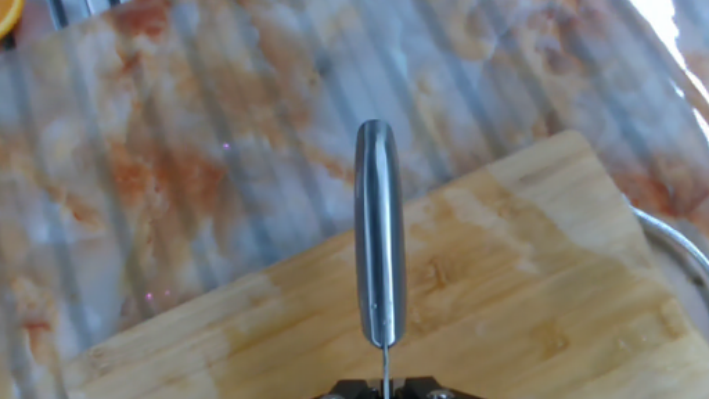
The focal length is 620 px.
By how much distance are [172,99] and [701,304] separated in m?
0.360

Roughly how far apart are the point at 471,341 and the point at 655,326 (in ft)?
0.333

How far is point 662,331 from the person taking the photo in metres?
0.334

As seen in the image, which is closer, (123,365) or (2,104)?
(123,365)

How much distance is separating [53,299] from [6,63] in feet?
0.596

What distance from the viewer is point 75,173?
42.8 cm

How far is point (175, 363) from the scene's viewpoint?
36.0cm

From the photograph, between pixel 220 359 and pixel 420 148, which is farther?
pixel 420 148

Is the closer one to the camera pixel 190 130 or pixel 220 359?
pixel 220 359

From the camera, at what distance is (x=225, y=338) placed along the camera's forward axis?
0.362 meters

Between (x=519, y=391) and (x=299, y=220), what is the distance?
0.167m

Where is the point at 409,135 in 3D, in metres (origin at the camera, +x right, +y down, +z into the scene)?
(0.036, -0.042, 0.410)

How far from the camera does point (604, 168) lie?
369 mm

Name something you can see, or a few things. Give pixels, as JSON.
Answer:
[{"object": "knife", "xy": [375, 227]}]

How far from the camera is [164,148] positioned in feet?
1.399

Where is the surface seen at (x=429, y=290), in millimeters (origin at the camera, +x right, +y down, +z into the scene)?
(43, 52, 356)

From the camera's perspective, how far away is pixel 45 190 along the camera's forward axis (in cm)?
42.6

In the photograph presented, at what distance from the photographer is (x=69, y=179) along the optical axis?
0.427 metres
